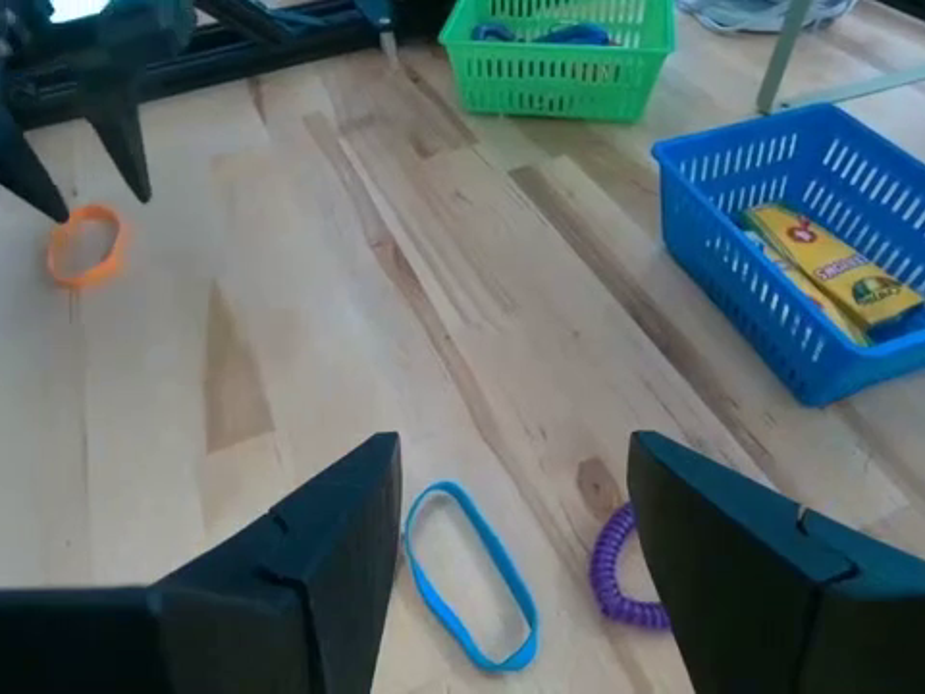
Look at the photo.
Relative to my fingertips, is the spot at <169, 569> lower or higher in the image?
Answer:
Lower.
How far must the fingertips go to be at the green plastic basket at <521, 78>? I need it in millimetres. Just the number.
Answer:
374
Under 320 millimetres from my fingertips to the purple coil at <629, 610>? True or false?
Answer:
True.
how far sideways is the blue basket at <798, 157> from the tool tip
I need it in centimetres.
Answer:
right by 17.4
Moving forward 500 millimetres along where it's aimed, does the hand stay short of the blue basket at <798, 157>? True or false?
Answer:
False.
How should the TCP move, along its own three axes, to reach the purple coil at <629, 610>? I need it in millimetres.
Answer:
right by 46, down by 109 and forward by 77
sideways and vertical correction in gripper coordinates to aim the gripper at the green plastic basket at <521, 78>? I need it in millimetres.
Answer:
right by 25 and up by 77
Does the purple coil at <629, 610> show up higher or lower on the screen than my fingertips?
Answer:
Lower.
